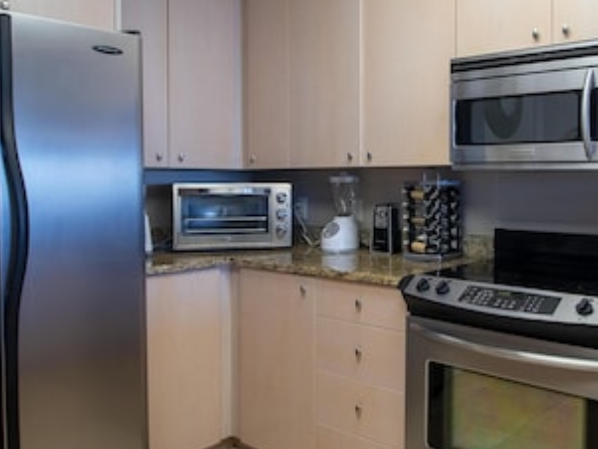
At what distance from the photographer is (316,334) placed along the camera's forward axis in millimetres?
2495

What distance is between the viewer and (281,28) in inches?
118

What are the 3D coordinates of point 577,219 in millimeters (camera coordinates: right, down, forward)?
(1107, -18, 2255)

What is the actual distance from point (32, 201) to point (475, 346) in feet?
4.71

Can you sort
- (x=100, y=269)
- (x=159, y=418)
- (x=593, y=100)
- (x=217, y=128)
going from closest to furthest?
(x=593, y=100)
(x=100, y=269)
(x=159, y=418)
(x=217, y=128)

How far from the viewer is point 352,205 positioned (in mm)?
3176

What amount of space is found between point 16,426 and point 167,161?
55.1 inches

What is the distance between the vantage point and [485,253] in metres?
2.56

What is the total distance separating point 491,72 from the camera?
2.10 m

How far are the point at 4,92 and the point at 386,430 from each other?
1.69 meters

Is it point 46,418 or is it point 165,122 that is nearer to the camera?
point 46,418

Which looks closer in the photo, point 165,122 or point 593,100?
point 593,100

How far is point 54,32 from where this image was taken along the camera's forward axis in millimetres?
2030

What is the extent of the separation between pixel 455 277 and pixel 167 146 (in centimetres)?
165

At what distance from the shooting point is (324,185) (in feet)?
10.9

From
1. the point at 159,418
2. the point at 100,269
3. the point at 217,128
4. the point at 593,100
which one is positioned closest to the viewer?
the point at 593,100

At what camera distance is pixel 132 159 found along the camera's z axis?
7.19ft

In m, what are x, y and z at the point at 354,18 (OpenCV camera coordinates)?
(0.25, -0.91, 2.62)

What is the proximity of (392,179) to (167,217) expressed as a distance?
119 cm

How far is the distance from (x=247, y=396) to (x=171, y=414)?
334mm

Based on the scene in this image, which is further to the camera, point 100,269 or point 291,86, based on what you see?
point 291,86

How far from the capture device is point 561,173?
2.30m

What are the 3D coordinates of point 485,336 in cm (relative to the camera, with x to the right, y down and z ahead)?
(59, 35, 185)
